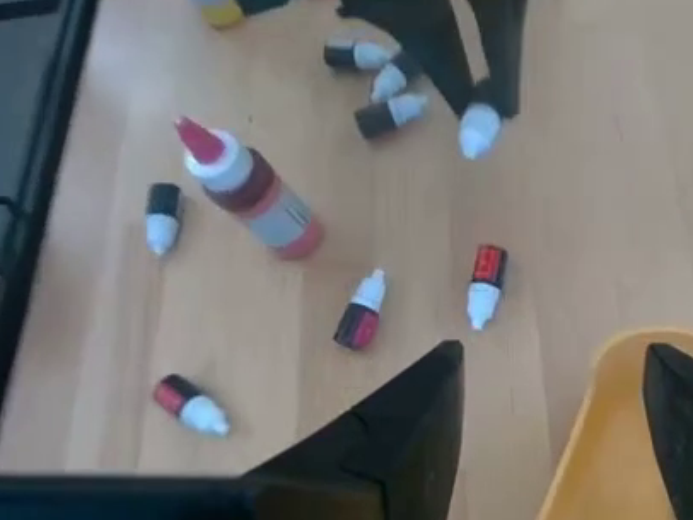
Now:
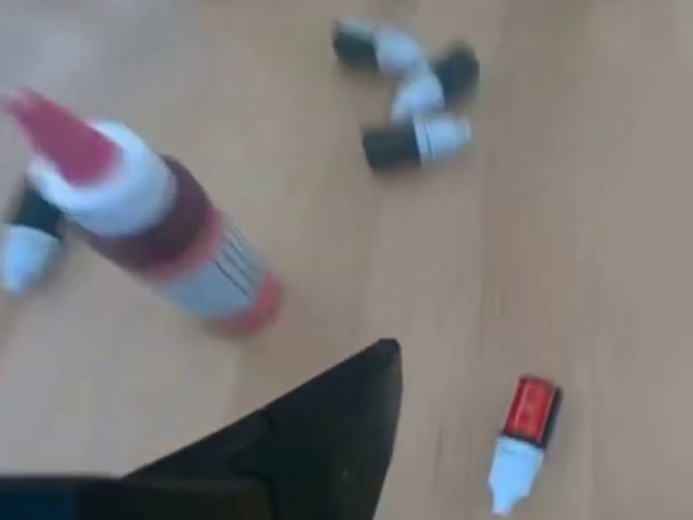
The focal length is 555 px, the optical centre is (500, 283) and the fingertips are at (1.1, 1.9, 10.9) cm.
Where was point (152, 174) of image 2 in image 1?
[241, 156]
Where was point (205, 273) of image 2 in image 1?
[278, 214]
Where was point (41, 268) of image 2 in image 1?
[171, 238]
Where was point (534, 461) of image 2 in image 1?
[493, 295]
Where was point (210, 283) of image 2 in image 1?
[281, 222]
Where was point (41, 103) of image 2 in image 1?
[186, 121]
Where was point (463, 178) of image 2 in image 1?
[427, 136]
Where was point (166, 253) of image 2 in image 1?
[253, 202]
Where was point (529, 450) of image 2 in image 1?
[490, 288]
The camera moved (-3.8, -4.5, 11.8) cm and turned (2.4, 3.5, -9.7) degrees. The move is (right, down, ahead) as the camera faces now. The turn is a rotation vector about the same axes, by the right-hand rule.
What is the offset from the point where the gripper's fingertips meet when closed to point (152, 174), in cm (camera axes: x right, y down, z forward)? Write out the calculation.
Same point in image 1: (241, 156)
Lens distortion: small
With the camera's turn undone = (241, 156) rotated by (-2.4, -3.5, 9.7) degrees = (226, 131)
Shift in x = 226 - 152 = 74 px
Pixels from centre = 226 - 500 = -274 px
Depth = (focal length · move right - pixels from centre · move ahead) / shift = (555 · (-3.8) - (-274) · 11.8) / 74 = (-2109 - (-3233.2)) / 74 = 1124.2 / 74 = 15.2 cm
Right of the camera = (x - centre x) · depth / focal length = (152 - 500) · 15.2 / 555 = -9.5 cm
Down from the camera = (y - centre y) · depth / focal length = (174 - 283) · 15.2 / 555 = -3.0 cm
Offset = (right, down, depth) - fingertips = (-9.5, -3.0, 15.2) - (1.1, 1.9, 10.9) = (-10.6, -4.9, 4.3) cm
Between the fingers? no
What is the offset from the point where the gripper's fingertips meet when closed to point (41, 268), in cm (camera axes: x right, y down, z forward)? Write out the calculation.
Same point in image 1: (171, 238)
Lens distortion: small
With the camera's turn undone = (171, 238) rotated by (-2.4, -3.5, 9.7) degrees = (136, 200)
Shift in x = 136 - 41 = 95 px
Pixels from centre = 136 - 500 = -364 px
Depth = (focal length · move right - pixels from centre · move ahead) / shift = (555 · (-3.8) - (-364) · 11.8) / 95 = (-2109 - (-4295.2)) / 95 = 2186.2 / 95 = 23.0 cm
Right of the camera ≈ -19.3 cm
Down from the camera ≈ -0.6 cm
Offset = (right, down, depth) - fingertips = (-19.3, -0.6, 23.0) - (1.1, 1.9, 10.9) = (-20.4, -2.5, 12.1) cm
Between the fingers? no
